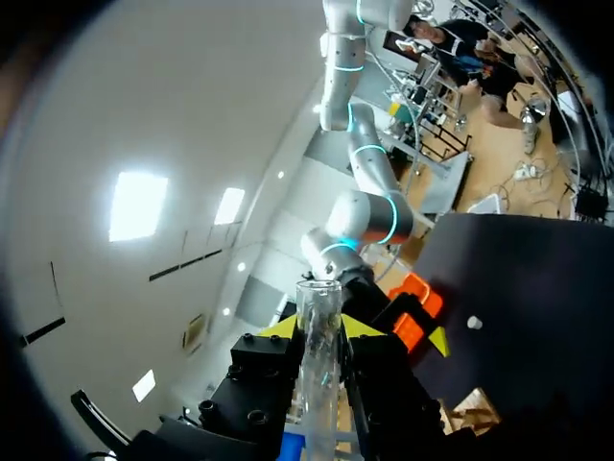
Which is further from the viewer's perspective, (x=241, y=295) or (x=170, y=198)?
(x=241, y=295)

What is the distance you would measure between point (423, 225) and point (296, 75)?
307.5cm

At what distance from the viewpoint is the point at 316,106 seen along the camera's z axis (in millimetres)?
3934

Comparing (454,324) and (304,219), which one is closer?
(454,324)

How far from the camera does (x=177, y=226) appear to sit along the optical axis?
197.4 cm

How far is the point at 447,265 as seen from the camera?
0.468 metres

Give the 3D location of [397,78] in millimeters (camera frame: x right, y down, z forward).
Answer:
(1946, -3947, 3493)

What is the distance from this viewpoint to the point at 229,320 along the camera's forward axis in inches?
209.17

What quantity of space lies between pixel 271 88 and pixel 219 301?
13.850 ft

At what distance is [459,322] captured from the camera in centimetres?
32.6

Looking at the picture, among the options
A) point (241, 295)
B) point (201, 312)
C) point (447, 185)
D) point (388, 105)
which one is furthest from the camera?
point (241, 295)

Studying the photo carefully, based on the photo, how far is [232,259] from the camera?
3.910m

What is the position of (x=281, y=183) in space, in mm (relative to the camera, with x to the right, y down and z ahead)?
(-851, -1346, 4663)

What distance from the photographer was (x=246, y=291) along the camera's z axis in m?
5.699

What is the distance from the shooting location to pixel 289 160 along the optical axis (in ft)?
14.214

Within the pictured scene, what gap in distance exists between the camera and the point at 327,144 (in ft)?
16.534

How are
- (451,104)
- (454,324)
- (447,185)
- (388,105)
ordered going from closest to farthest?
(454,324) < (447,185) < (451,104) < (388,105)

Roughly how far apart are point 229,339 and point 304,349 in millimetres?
6013

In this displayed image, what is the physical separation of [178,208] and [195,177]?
40.2 cm

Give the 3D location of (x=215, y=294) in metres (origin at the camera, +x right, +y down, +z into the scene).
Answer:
(-2.191, 1.151, 3.889)

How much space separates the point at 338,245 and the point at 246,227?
12.409 feet

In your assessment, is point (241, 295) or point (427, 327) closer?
point (427, 327)

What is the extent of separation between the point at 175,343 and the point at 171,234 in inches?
87.66
